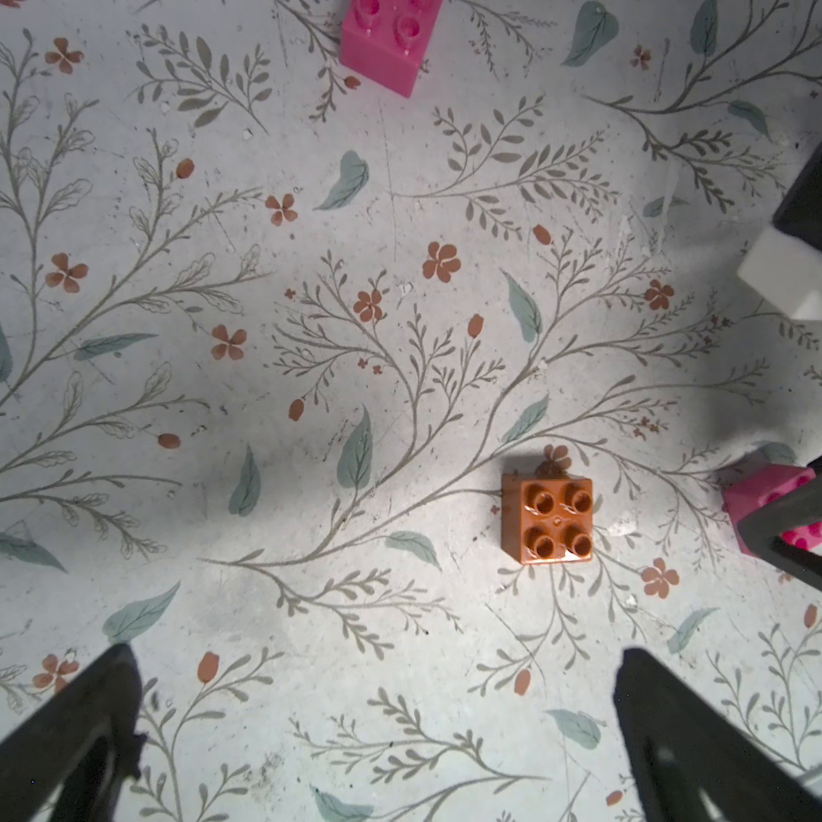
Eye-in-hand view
Where's the pink brick at (773, 481) relative to the claw, left or right? Answer: right
To aim the TCP right at the lego at (389, 27), is that up or down in the image? Answer: up
how much further forward from the gripper tips to the pink brick at (773, 481)
I need it in cm. Number only. Answer: 11.2
lateral offset of the lego at (389, 27) from the gripper fingers, in cm? Number only. Count right as positive. Answer: -0.1
